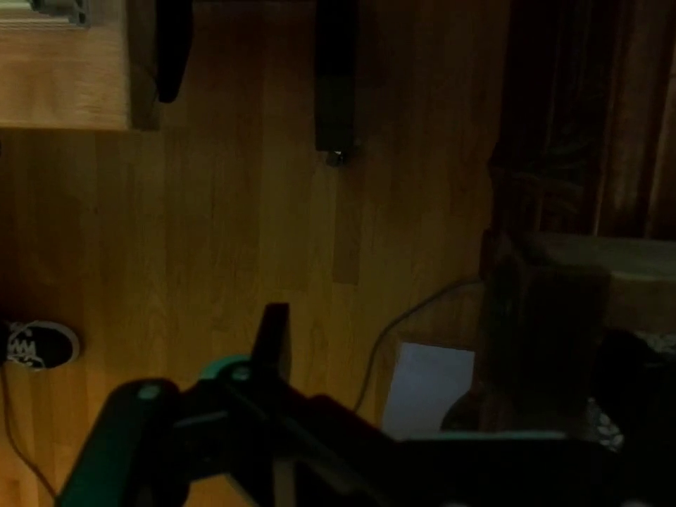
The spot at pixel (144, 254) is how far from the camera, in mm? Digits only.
1197
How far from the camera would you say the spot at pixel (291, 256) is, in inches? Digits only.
44.1
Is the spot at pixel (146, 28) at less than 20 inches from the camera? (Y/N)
Y
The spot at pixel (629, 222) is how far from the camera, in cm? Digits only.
20.5
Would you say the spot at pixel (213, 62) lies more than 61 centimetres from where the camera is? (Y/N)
Y
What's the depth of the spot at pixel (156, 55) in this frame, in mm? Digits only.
286
